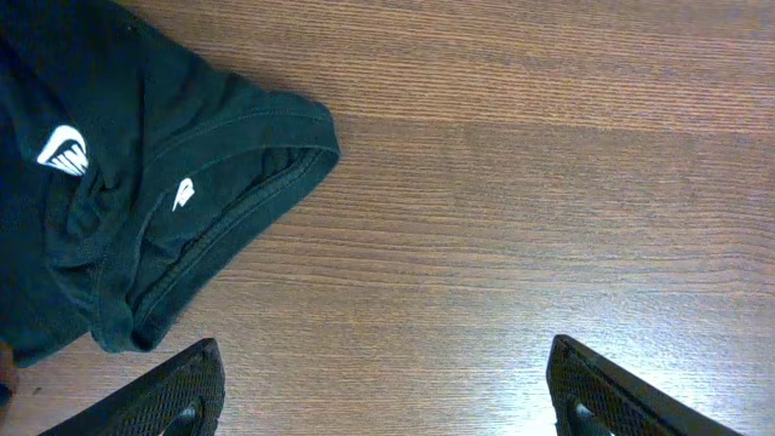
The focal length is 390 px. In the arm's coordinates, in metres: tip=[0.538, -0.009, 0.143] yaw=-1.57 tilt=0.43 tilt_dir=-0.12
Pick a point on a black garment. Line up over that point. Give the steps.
Black garment: at (162, 158)
Going straight down, the gripper lands at: (373, 265)
Offset right in the picture ≈ -0.110 m
Offset up in the picture ≈ 0.060 m
Picture right, in the arm's axes = (cos(yaw), sin(yaw)) = (cos(-1.57), sin(-1.57)) = (0.001, -1.000)
Picture up, in the arm's axes = (-sin(yaw), cos(yaw)) = (1.000, 0.001)
Move = offset right · picture right + offset up · picture up = -0.110 · (0.001, -1.000) + 0.060 · (1.000, 0.001) = (0.060, 0.110) m
Goal = tip + move = (0.538, -0.009) + (0.060, 0.110) = (0.598, 0.101) m
Length of the move = √(0.060² + 0.110²) = 0.125 m
Already lined up (within 0.02 m)? 0.125 ≥ 0.02, so no
